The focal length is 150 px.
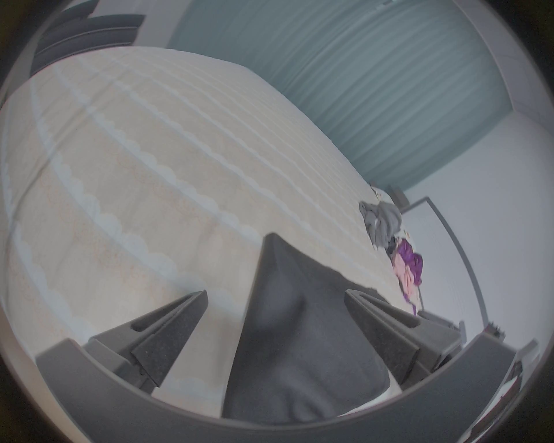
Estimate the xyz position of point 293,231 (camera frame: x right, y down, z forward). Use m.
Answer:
(0.025, 0.014, 0.219)

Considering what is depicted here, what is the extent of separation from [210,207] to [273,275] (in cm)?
9.8

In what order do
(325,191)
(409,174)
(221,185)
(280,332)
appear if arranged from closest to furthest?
(280,332) → (221,185) → (325,191) → (409,174)

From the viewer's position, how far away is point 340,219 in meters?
0.354

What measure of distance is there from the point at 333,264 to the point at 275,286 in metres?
0.142

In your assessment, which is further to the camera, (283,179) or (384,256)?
(384,256)

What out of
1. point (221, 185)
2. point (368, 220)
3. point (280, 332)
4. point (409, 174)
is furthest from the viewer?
point (409, 174)

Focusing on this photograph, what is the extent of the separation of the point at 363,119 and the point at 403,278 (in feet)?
4.516

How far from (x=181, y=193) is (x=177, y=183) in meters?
0.013

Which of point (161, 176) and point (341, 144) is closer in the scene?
point (161, 176)

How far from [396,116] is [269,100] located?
51.98 inches

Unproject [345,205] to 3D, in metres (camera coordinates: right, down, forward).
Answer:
(0.212, -0.051, 0.436)

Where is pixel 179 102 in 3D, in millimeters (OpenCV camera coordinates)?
(-172, -211, 190)

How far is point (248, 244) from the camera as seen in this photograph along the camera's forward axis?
6.33 inches

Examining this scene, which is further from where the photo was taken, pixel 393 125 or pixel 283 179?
pixel 393 125

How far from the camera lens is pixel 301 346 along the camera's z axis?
0.124 m

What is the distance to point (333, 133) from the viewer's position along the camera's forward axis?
4.232ft

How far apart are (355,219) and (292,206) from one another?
11.75 inches

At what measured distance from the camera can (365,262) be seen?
346 millimetres

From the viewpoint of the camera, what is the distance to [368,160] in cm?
136.7

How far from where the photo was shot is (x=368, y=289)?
27.3 cm

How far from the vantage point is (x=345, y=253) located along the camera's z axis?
29.2 cm

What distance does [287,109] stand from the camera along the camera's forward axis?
2.194 feet
